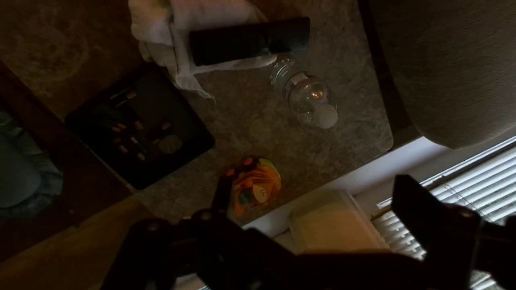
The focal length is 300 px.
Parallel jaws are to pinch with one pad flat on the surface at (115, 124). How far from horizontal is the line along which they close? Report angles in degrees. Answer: 85
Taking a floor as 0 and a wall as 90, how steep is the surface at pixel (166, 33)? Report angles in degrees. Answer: 51
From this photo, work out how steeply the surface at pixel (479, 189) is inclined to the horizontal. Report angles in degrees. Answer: 57
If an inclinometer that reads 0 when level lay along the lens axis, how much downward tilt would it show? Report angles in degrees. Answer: 59
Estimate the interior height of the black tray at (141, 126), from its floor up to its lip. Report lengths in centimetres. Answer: 3.5
